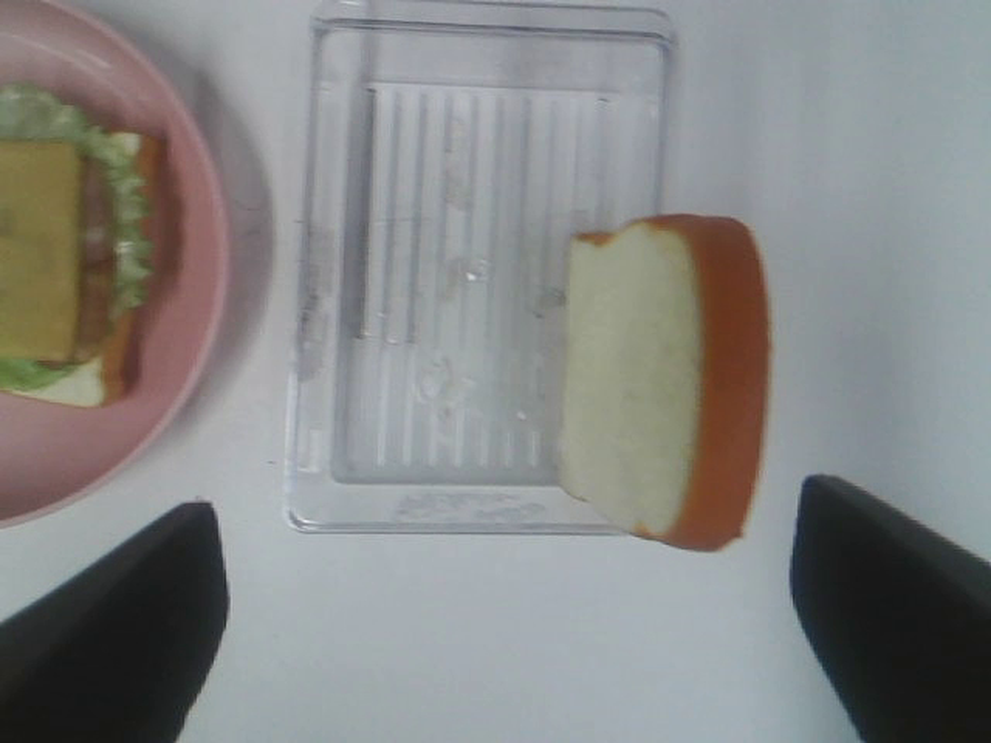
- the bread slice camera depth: 23 centimeters
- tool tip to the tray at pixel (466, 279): 22 centimeters
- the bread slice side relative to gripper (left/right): right
